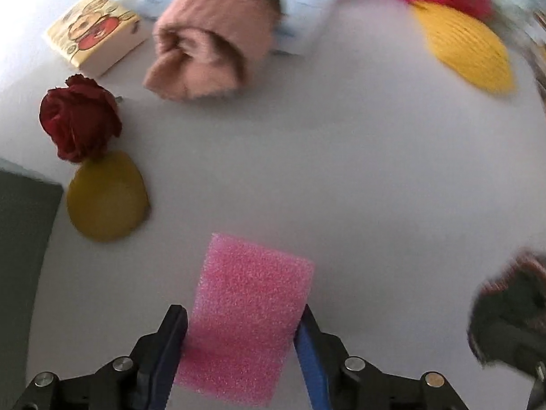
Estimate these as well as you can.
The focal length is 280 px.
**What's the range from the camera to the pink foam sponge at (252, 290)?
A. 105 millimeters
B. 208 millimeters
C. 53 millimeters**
A. 105 millimeters

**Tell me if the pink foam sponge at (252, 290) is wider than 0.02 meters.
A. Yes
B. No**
A. Yes

